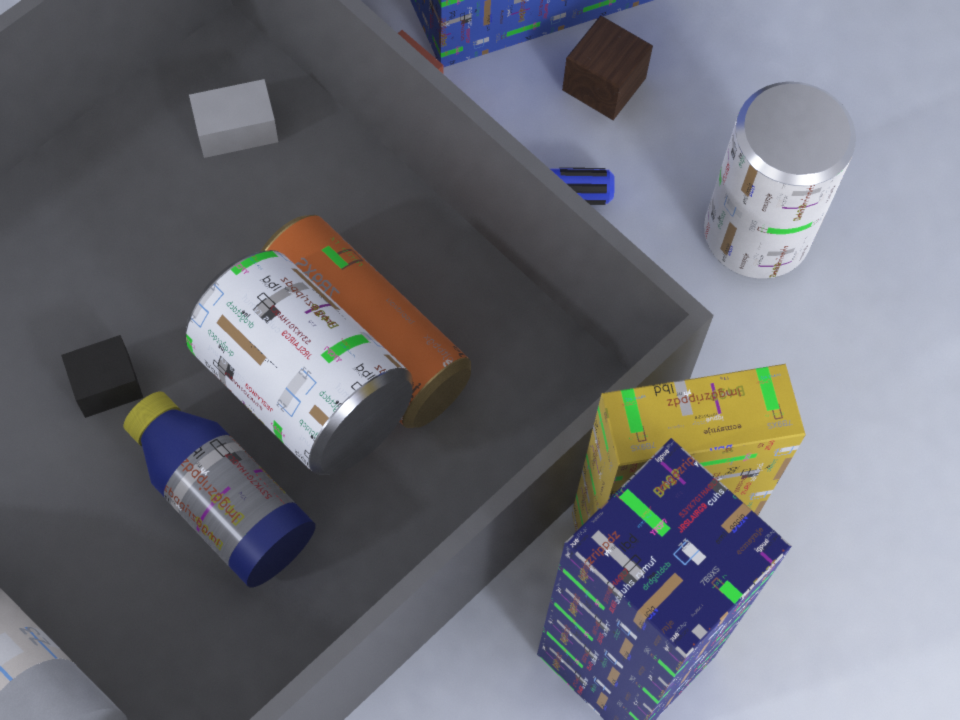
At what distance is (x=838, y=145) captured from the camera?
874 mm

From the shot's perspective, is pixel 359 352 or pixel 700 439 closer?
pixel 700 439

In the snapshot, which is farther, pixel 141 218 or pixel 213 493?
pixel 141 218

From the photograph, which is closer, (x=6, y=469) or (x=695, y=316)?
(x=695, y=316)

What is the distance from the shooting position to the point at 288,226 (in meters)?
0.921

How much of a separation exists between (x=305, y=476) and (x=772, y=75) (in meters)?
0.399

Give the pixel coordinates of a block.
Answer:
(102, 376)

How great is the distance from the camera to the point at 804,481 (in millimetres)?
926

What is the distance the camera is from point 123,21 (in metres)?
0.970

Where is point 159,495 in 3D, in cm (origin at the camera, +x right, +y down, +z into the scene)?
(-18.1, 7.7, 91.0)

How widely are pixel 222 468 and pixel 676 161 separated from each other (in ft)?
1.147

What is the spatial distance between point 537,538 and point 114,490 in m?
0.241

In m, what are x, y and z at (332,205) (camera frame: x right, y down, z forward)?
(-0.090, -0.095, 0.987)

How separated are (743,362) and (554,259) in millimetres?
133

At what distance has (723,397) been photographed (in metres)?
0.749

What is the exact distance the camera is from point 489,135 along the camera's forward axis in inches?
34.39

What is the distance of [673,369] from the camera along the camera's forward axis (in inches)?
33.73

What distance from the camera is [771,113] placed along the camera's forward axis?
88.1cm
